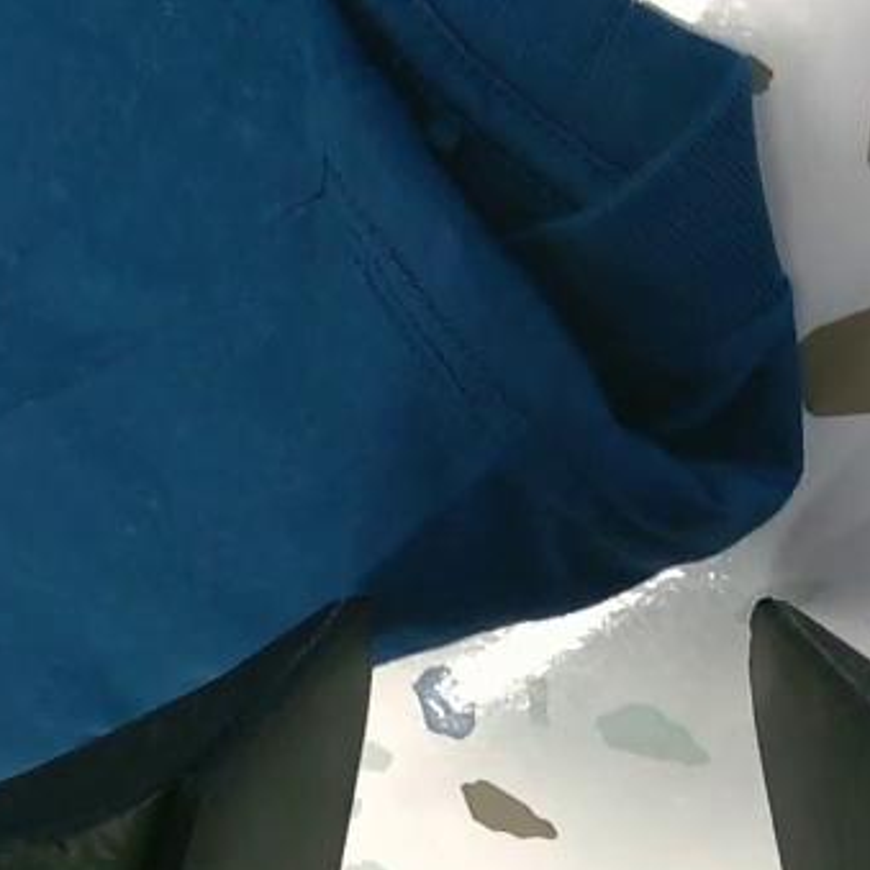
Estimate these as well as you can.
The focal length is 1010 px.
- Compute the distance along the gripper's forward axis from the finger tips to the navy cloth near (x=229, y=252).
- 1.5 inches.
- Is the navy cloth near (x=229, y=252) located on the left relative to the gripper in this image?
- Yep.
